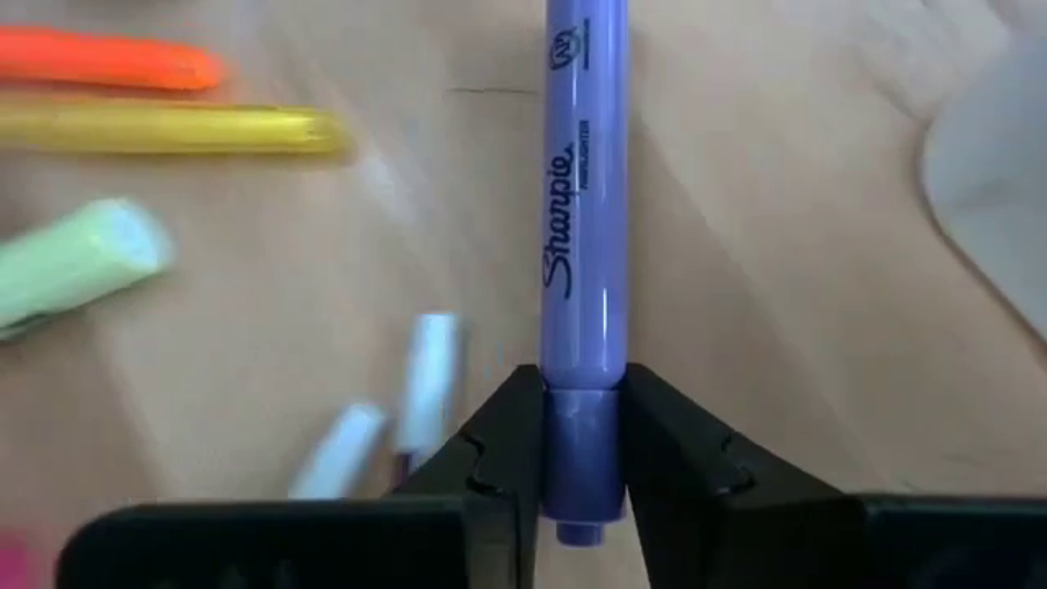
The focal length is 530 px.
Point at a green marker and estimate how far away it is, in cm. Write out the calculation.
Pixel: (82, 259)
Endpoints: (55, 222), (89, 300)
Size in pixels = √((89 - 55)² + (300 - 222)²) = 85 px
True size ≈ 1.8 cm
Depth = focal length · true size / size in pixels = 530 · 1.8 / 85 = 11.2 cm
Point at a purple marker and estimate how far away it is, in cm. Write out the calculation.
Pixel: (586, 79)
Endpoints: (543, 272), (625, 273)
Size in pixels = √((625 - 543)² + (273 - 272)²) = 82 px
True size ≈ 1.6 cm
Depth = focal length · true size / size in pixels = 530 · 1.6 / 82 = 10.3 cm
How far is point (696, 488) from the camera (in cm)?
6.4
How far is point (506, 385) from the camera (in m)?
0.095
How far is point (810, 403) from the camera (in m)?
0.113
